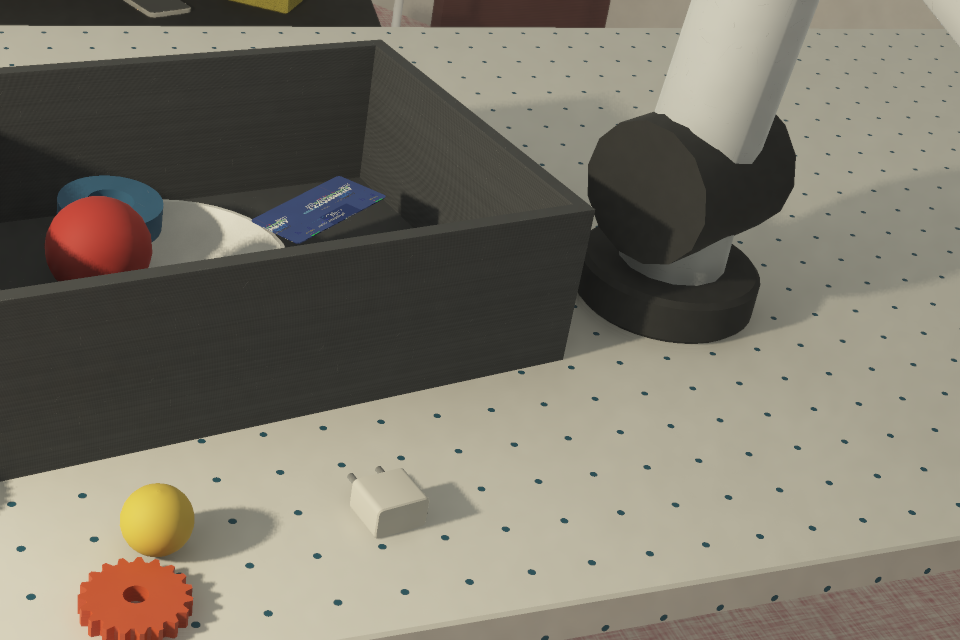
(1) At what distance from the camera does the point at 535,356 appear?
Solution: 103.0 cm.
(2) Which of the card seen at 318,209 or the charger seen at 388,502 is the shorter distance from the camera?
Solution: The charger.
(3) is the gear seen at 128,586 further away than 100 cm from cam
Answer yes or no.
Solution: No.
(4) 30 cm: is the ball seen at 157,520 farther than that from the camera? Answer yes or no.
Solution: Yes.
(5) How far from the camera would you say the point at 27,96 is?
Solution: 104.5 cm.
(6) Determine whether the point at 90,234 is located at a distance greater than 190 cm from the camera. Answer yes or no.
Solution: No.
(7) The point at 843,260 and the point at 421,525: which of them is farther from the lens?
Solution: The point at 843,260.
